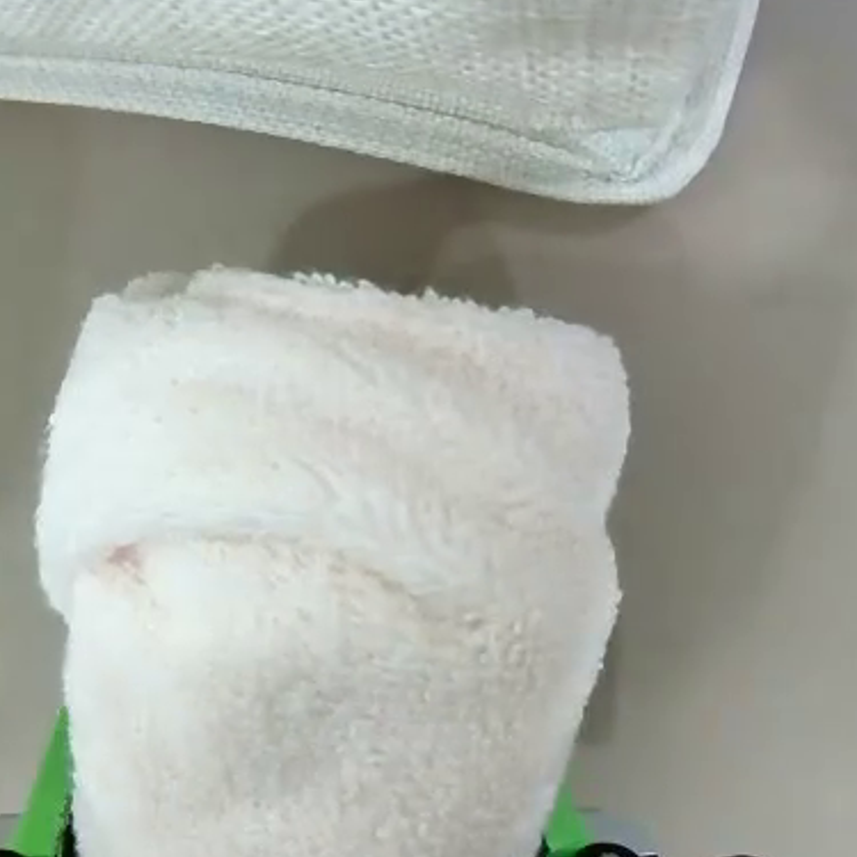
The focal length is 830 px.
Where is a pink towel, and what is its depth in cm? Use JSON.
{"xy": [334, 618], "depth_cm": 8.0}
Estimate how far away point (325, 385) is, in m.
0.083
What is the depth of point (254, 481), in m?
0.083
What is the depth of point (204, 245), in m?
0.143
